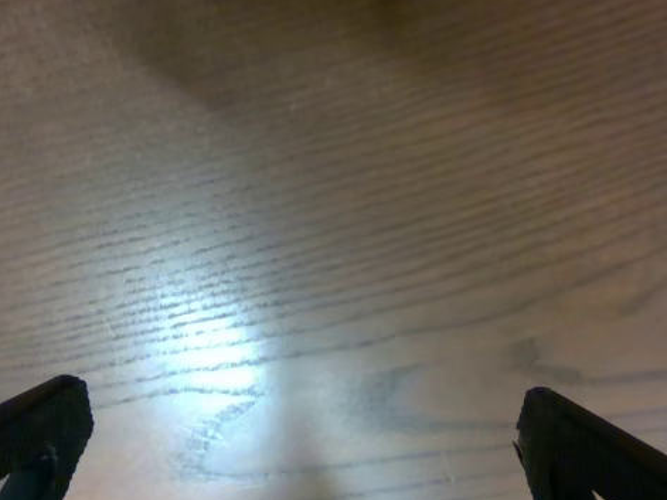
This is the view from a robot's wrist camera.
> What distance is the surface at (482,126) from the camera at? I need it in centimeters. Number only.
18.3
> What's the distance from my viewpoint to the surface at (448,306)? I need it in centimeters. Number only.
20.9
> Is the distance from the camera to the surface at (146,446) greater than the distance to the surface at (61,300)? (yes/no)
Yes
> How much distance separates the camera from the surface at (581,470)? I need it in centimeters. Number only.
7.9
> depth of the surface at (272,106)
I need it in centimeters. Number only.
17.1
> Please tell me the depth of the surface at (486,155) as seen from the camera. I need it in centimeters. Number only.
18.7
